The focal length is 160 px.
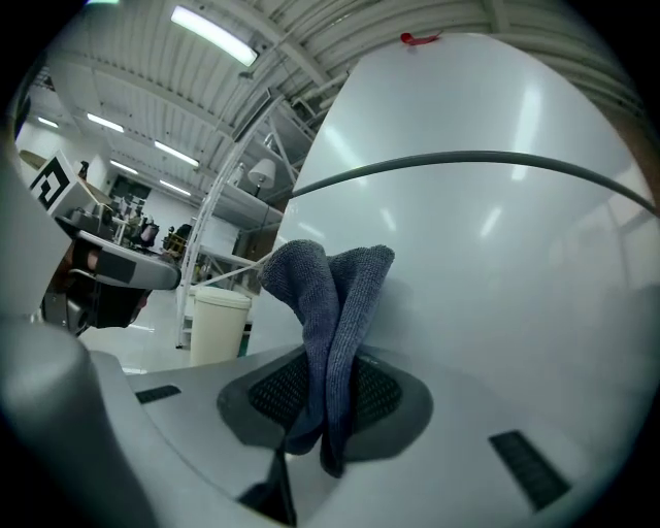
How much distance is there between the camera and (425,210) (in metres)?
0.103

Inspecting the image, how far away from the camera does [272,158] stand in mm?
1027

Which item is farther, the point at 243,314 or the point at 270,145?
the point at 270,145

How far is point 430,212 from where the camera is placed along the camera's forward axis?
0.100m

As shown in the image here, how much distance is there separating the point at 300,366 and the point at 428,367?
7.9 centimetres

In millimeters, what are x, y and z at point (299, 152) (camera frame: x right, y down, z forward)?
(-307, -1213, 1410)

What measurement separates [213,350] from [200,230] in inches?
24.92

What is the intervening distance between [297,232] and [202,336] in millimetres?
776

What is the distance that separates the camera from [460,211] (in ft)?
0.285

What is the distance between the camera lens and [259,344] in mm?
186

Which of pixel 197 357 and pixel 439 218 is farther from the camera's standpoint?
pixel 197 357

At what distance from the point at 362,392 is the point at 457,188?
5.99 inches

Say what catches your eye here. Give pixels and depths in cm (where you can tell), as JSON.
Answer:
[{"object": "cloth", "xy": [331, 309], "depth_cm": 8.7}, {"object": "fridge", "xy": [496, 257]}]

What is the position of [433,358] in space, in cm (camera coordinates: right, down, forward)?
(6.5, 5.7, 7.9)

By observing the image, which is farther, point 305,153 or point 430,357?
point 305,153

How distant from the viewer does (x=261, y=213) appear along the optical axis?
1166 millimetres

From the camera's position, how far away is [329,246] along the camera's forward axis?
0.151 m

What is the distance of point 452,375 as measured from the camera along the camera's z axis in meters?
0.069
